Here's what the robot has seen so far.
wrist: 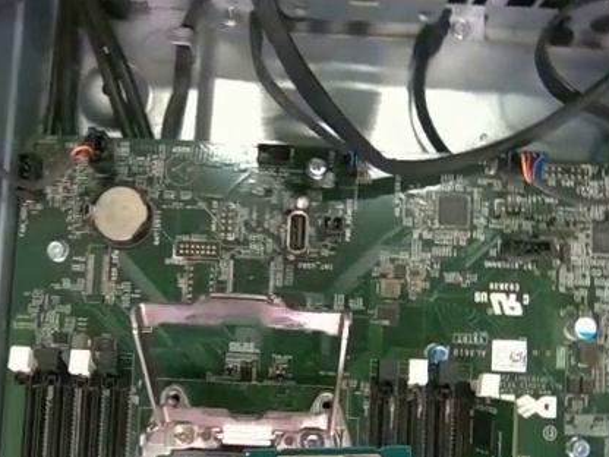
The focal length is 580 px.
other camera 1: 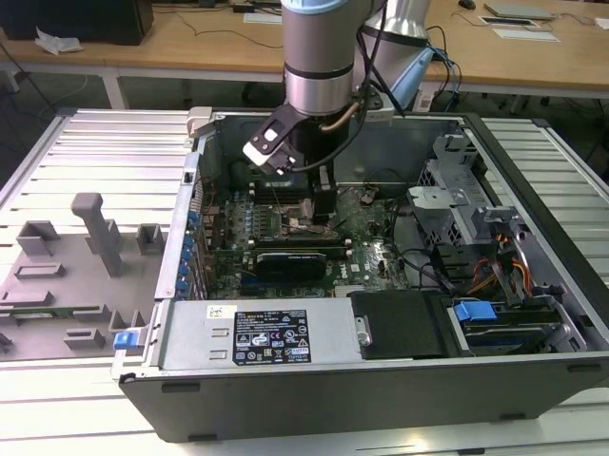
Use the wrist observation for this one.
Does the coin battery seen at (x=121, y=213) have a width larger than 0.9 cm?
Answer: Yes.
